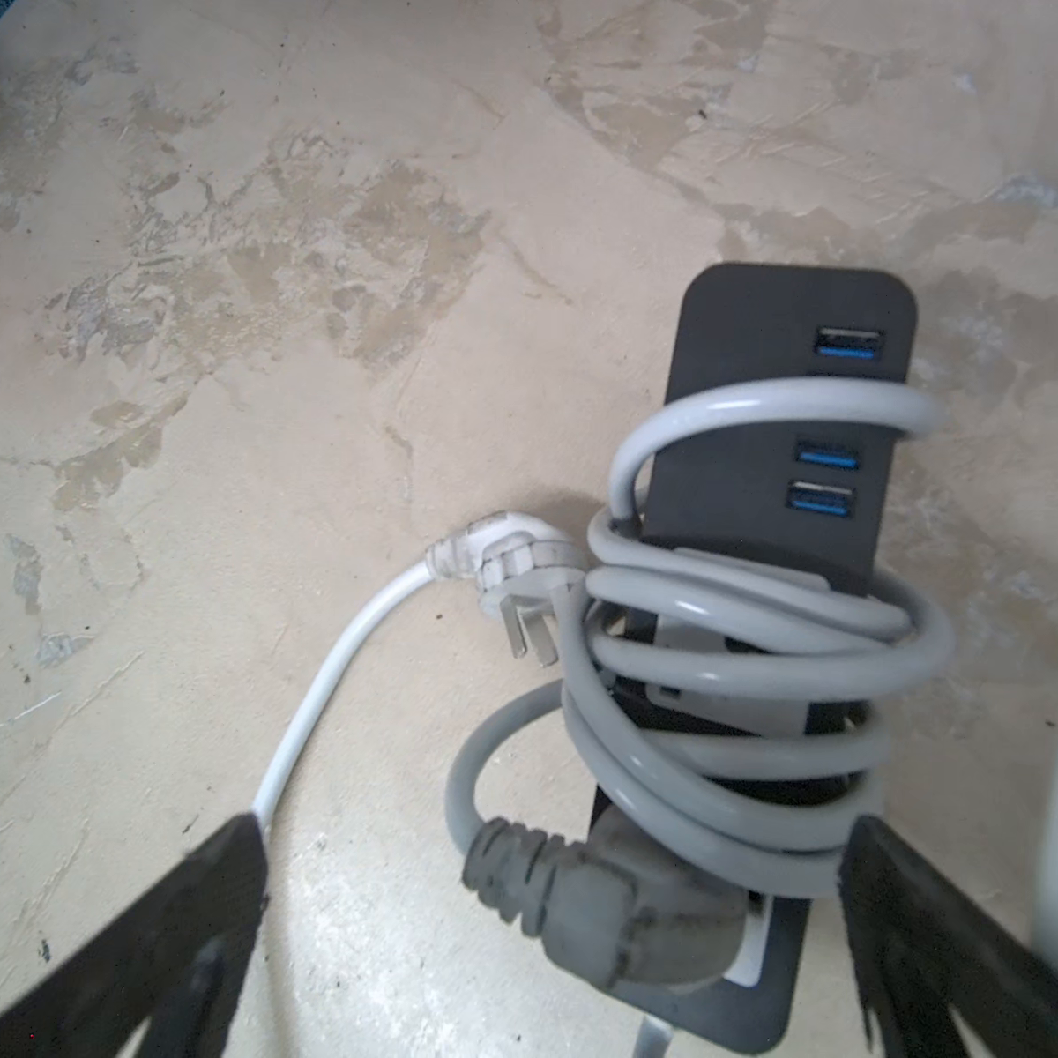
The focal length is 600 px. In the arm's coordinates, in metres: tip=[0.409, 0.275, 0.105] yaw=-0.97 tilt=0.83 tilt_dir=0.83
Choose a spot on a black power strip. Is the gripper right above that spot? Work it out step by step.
Black power strip: at (773, 494)
Going straight down, the gripper lands at: (573, 853)
Error right in the image ≈ 0.041 m
Error up in the image ≈ 0.065 m
Image right, in the arm's axes = (cos(yaw), sin(yaw)) = (cos(-0.97), sin(-0.97)) = (0.565, -0.825)
Image up, in the arm's axes = (-sin(yaw), cos(yaw)) = (0.825, 0.565)
Move = error right × image right + error up × image up = 0.041 × (0.565, -0.825) + 0.065 × (0.825, 0.565) = (0.077, 0.003) m
Target = tip + move = (0.409, 0.275) + (0.077, 0.003) = (0.486, 0.278) m
Length of the move = √(0.077² + 0.003²) = 0.077 m
Lined up (within 0.02 m)? 0.077 ≥ 0.02, so no
